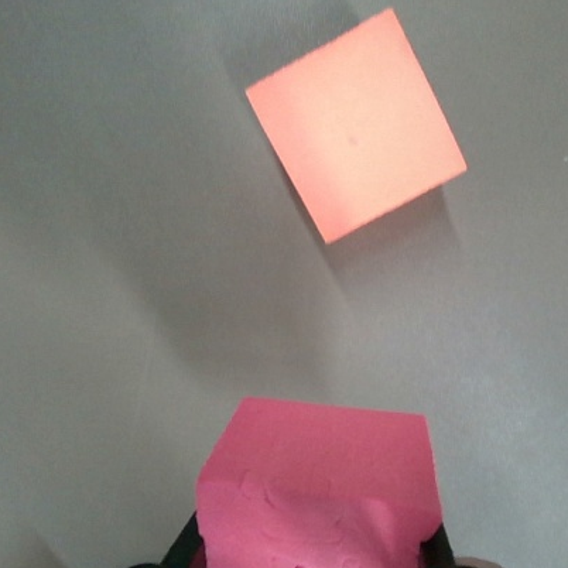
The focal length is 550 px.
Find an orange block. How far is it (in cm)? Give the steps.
Position in the image: (356, 122)
Edges: (317, 48), (399, 205)
Size in the image = sqrt((399 - 317)**2 + (205 - 48)**2) = 177 px
Actual size ~ 6.1 cm
Distance from the camera = focal length * actual size / size in the image = 550 * 6.1 / 177 = 19.0 cm
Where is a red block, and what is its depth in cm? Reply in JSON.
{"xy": [320, 519], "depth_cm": 13.1}
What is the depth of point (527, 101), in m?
0.251
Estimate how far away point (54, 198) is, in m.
0.256
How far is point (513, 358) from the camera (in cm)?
28.1
